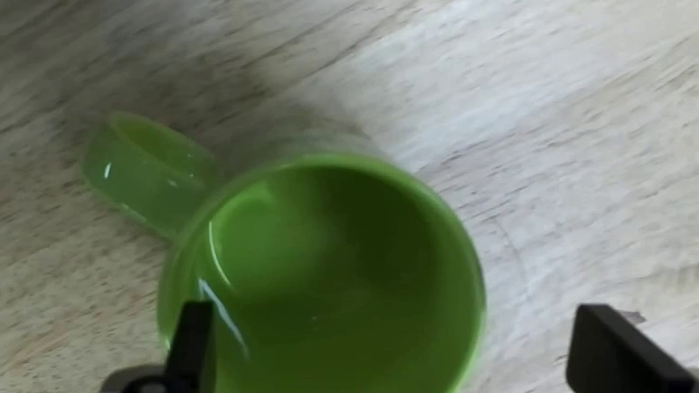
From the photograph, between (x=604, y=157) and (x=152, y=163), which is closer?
(x=152, y=163)

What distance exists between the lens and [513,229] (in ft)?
0.90

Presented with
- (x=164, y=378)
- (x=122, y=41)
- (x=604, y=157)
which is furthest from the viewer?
(x=604, y=157)

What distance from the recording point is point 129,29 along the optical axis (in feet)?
0.78

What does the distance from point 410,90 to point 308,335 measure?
100mm

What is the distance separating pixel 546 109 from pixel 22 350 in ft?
0.76

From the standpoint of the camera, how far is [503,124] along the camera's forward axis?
0.869ft

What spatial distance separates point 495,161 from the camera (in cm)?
26.8

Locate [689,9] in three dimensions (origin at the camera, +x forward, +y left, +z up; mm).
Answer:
(265, -122, 67)

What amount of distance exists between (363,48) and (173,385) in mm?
167

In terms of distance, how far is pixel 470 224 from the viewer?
0.895ft

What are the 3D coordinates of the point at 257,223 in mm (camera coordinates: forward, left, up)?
(252, 35, -10)

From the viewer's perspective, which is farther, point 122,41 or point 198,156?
point 122,41

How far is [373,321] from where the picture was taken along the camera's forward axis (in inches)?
9.61

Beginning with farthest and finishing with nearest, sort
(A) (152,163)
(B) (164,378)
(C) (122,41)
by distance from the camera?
(C) (122,41) → (A) (152,163) → (B) (164,378)

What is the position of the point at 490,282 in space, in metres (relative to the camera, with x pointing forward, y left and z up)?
(0.279, -0.057, -0.036)

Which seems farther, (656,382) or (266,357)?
(266,357)

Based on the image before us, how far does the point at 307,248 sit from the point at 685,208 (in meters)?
0.15

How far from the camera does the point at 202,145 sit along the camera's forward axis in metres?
0.25

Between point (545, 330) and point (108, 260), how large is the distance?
0.603 ft

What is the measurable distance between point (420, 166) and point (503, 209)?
0.04 m

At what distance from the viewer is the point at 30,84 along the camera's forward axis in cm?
23.7

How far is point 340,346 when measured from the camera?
0.24 metres
